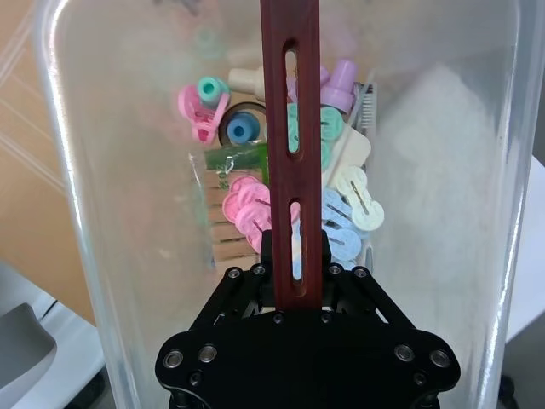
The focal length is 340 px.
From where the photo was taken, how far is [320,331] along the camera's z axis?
116 mm

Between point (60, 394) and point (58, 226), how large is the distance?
0.587 metres

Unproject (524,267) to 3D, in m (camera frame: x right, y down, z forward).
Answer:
(0.307, 0.075, 0.401)

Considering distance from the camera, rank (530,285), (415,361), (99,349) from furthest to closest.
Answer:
(99,349), (530,285), (415,361)

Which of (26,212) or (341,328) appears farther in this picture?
(26,212)

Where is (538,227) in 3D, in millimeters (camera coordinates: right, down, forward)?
(317, 26, 392)

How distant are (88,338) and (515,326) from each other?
2.651 ft

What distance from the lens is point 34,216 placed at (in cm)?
43.0

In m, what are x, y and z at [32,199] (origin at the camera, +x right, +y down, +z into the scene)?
(-0.306, -0.007, 0.425)

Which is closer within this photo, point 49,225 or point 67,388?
point 49,225

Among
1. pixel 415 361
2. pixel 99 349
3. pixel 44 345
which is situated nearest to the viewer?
pixel 415 361

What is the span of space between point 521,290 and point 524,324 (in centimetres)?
4.9

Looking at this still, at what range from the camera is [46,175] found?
0.417 metres

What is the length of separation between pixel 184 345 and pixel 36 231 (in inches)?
16.83

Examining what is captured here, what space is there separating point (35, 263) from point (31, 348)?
0.126 m

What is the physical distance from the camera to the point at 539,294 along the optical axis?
0.407 meters

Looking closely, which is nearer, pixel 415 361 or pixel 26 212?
pixel 415 361

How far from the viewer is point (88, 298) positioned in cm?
45.7

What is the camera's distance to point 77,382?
2.591 feet

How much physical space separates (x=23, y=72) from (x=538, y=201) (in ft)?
2.036

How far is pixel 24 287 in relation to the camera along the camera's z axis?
1.957ft

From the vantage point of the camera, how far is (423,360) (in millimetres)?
105

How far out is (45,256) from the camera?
0.443 m
